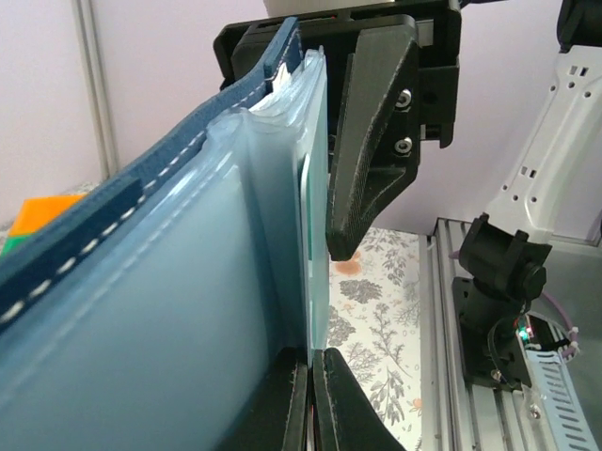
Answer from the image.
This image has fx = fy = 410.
From the viewpoint of this photo, point (15,195) is 28.2 inches away.
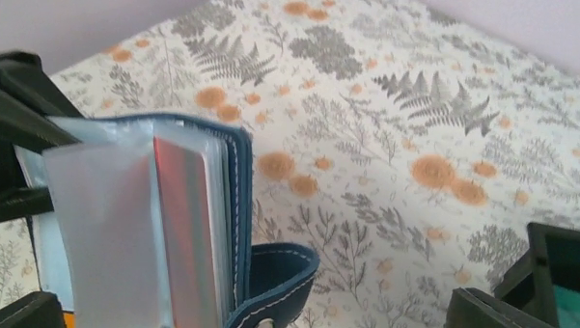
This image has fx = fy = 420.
From the viewpoint of this photo, point (214,174) is 4.7 inches away.
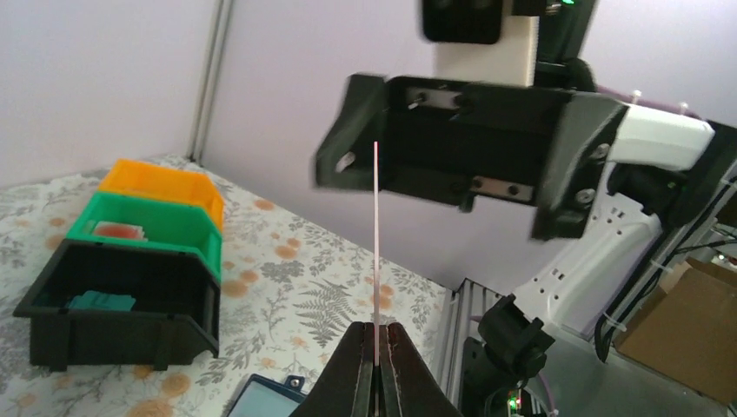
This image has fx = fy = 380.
From the viewpoint of this photo, point (338,365) is 2.7 inches away.
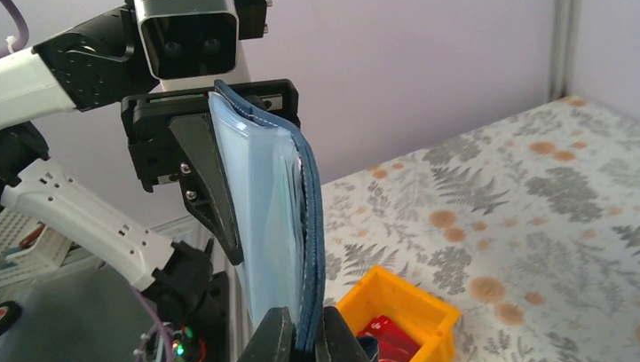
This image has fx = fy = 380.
From the viewpoint of this photo, point (122,193) is 30.1 inches away.
